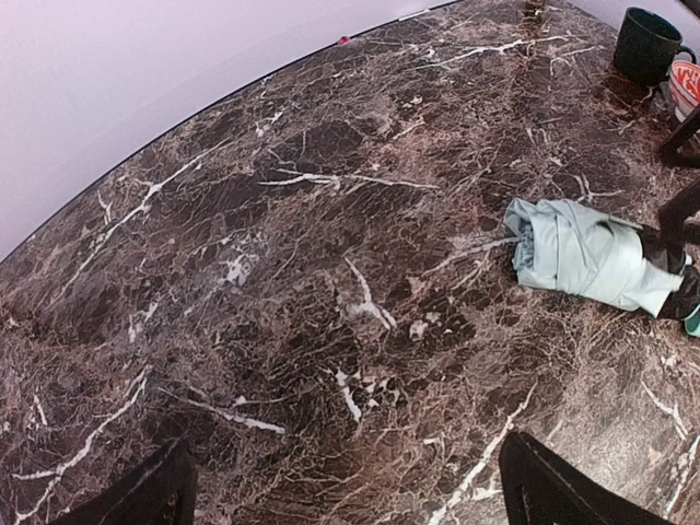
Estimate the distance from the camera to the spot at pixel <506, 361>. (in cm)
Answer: 25.0
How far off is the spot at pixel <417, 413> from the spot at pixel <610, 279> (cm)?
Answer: 17.1
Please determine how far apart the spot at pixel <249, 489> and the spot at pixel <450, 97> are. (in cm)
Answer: 42.3
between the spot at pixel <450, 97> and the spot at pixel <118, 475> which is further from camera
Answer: spot at pixel <450, 97>
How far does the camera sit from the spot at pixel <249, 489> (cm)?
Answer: 23.4
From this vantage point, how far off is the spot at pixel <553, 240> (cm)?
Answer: 23.6
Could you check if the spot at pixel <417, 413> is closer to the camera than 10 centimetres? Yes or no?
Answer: no
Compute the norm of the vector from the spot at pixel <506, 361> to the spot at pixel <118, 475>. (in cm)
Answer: 32.9
